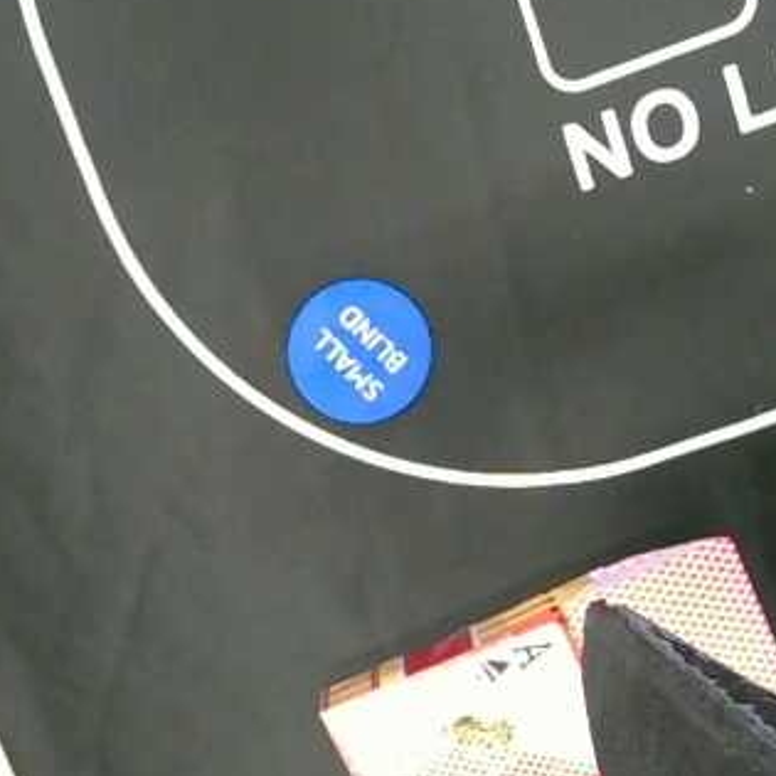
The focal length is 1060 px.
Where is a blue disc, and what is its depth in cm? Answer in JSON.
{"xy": [358, 336], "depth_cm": 35.8}
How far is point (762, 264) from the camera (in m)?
0.35
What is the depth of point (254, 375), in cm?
36.6
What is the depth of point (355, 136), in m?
0.35
